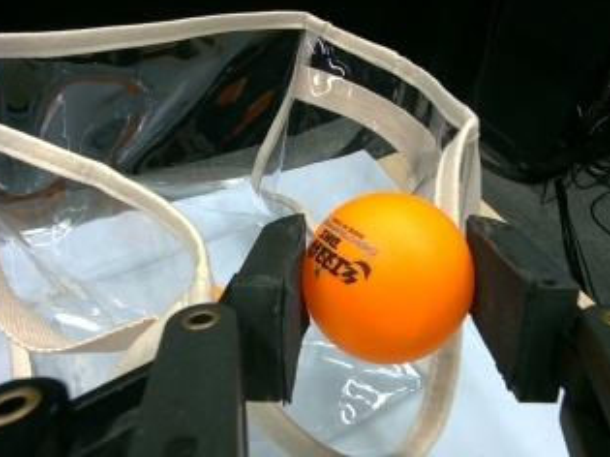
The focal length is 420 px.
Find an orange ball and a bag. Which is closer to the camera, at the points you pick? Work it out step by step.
Orange ball: pixel (388, 277), depth ~ 8.5 cm
Bag: pixel (148, 136), depth ~ 27.4 cm
Depths: 8.5 < 27.4
Closer to the camera: orange ball
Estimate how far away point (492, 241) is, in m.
0.089
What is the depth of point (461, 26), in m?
1.210
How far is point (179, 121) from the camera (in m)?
0.282
